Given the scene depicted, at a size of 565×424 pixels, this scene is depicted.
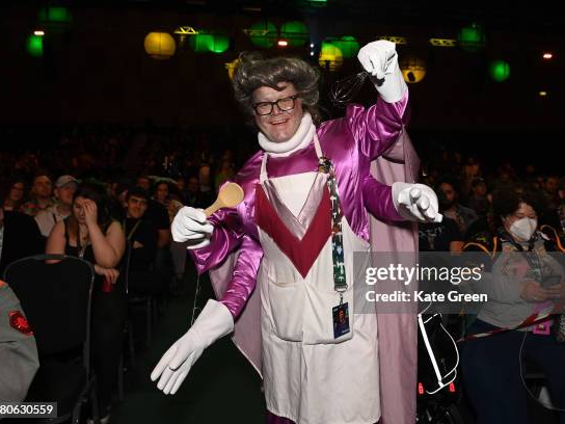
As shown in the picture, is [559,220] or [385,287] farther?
[559,220]

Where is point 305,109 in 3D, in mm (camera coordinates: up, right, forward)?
(313, 72, 2173)

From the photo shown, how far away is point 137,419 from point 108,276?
2.49ft

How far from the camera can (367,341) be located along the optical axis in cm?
208

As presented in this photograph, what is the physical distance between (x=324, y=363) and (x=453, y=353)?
0.85 m

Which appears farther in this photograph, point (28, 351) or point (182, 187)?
point (182, 187)

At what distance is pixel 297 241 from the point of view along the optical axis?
2011mm

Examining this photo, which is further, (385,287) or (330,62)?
(330,62)

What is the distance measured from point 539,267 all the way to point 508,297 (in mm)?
187

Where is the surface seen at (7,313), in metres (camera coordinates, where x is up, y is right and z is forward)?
(-0.27, -0.73, 1.90)

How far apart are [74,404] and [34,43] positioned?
9284 mm

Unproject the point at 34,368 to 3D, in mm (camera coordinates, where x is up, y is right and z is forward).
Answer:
(-420, -665, 1921)

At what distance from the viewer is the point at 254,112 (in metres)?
2.15

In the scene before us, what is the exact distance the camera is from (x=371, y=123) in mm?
2060

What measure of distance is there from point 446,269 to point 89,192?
186cm

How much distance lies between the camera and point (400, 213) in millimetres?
1969

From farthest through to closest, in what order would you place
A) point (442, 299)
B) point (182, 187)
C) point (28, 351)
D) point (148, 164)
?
point (148, 164) > point (182, 187) > point (442, 299) > point (28, 351)

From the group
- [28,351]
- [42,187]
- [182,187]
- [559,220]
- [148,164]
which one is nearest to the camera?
[28,351]

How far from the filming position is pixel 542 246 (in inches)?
122

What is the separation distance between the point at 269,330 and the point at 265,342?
0.14 feet

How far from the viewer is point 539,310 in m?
3.00

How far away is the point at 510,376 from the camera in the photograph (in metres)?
2.99

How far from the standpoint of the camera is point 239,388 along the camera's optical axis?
4146 mm
